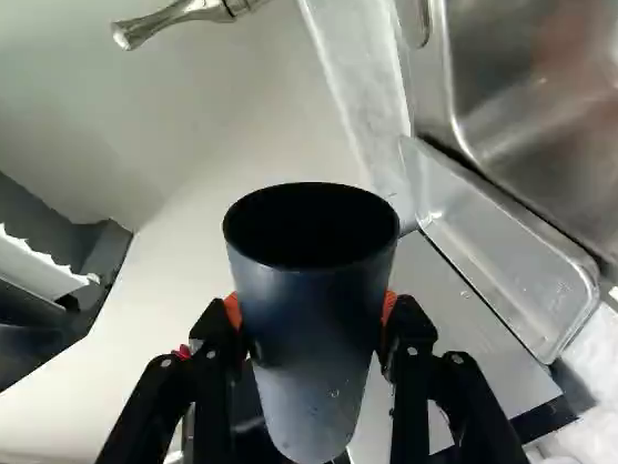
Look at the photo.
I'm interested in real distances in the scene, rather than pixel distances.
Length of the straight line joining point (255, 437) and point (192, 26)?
Looks like 67.7 cm.
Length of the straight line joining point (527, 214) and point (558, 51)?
Looks like 19.8 cm.
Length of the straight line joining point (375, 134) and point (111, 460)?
Looks like 47.5 cm.
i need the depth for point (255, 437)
50.0 cm.
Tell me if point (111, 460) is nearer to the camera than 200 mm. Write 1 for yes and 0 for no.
1
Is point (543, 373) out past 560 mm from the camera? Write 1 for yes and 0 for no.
0
